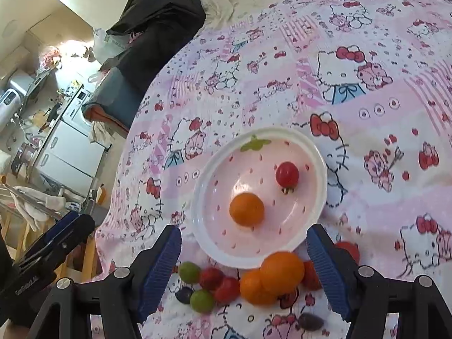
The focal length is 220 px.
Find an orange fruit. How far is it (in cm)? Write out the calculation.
Position in the image: (246, 209)
Edges: (229, 204), (264, 214)
Size in pixels = √((264 − 229)² + (214 − 204)²) = 36 px
Physical size ≈ 4.4 cm
Depth = focal length × physical size / size in pixels = 220 × 4.4 / 36 = 26.9 cm
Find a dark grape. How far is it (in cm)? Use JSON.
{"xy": [183, 295], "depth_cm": 25.5}
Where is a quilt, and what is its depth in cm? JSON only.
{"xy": [414, 112], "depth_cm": 19.8}
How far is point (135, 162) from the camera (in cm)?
47.3
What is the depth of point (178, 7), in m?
0.88
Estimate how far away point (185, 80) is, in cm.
55.2
